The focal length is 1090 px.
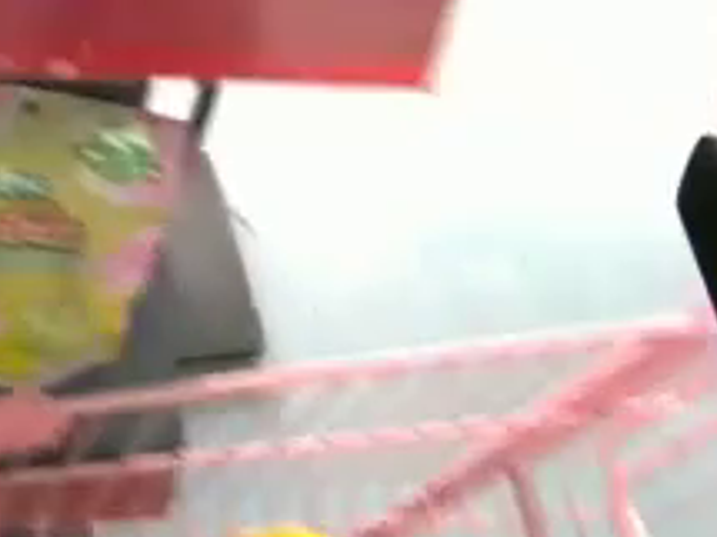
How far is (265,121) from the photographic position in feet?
5.140

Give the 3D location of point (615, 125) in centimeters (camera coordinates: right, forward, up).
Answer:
(38.0, 179.5, 22.2)

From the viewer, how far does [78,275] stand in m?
0.574

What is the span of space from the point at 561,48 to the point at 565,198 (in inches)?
11.86

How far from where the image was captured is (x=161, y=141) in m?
0.541

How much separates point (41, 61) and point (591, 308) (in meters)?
1.349

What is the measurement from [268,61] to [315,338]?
1.103 meters

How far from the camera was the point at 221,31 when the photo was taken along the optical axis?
0.311m

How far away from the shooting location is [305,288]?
144.6cm

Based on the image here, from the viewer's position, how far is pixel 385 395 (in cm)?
132.1

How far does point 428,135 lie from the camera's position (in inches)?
65.11

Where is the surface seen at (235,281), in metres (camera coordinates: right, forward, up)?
(-0.149, 1.263, -0.017)

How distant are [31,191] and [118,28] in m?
0.260

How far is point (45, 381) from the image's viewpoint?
634 millimetres

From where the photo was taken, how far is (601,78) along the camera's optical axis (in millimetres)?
1839

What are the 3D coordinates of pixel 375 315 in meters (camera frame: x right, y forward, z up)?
(0.010, 1.464, -0.062)

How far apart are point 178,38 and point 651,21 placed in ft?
5.768
